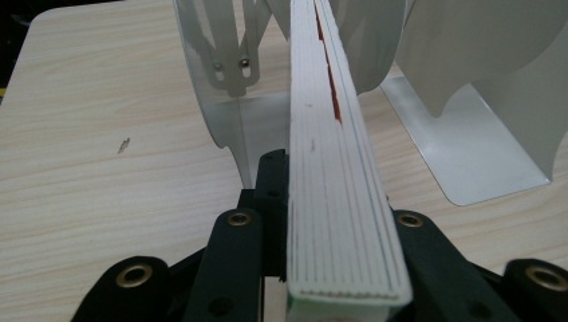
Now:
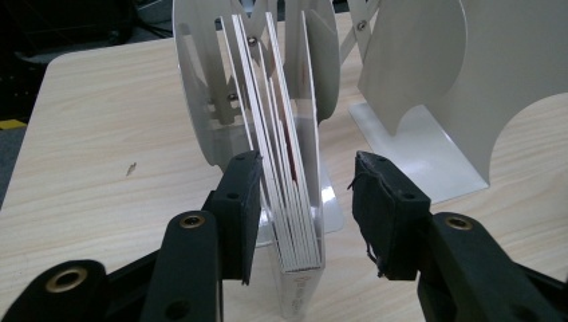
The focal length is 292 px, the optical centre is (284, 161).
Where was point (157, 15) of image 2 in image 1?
out of view
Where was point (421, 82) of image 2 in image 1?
[489, 48]
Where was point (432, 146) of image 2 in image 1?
[479, 131]
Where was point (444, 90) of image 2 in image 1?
[527, 58]
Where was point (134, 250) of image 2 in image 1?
[124, 243]
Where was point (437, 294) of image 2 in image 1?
on the gripper
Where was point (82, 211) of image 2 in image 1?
[65, 193]
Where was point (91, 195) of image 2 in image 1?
[76, 175]
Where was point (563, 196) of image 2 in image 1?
out of view
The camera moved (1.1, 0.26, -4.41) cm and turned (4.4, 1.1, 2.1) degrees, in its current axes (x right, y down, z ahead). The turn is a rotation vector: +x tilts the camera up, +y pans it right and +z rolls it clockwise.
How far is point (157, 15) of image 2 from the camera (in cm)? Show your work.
In image 1: out of view, so can't triangulate
Estimated depth ~ 162.4 cm
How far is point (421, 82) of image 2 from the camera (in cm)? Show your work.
In image 1: (489, 48)
Lens distortion: small
Without the rotation = (489, 48) rotated by (-4.4, -1.1, -2.1) degrees = (472, 67)
Parallax in x = 472 - 421 = 51 px
Pixels from centre = 472 - 284 = 188 px
Depth = (focal length * move right - pixels from centre * move ahead) / parallax = (292 * 1.1 - 188 * (-4.41)) / 51 = (321.2 - (-829.08)) / 51 = 1150.28 / 51 = 22.6 cm
